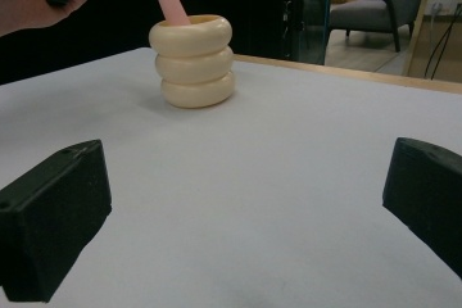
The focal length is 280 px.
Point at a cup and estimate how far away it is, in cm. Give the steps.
Location: (194, 59)
Edges: (155, 63), (232, 59)
Size in the image = √((232 − 155)² + (63 − 59)²) = 77 px
Actual size ≈ 9.6 cm
Distance from the camera = focal length × actual size / size in the image = 280 × 9.6 / 77 = 34.9 cm
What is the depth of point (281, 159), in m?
0.252
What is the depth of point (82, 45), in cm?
83.9
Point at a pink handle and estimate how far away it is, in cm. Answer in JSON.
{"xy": [176, 18], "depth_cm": 34.0}
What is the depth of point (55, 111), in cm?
40.3
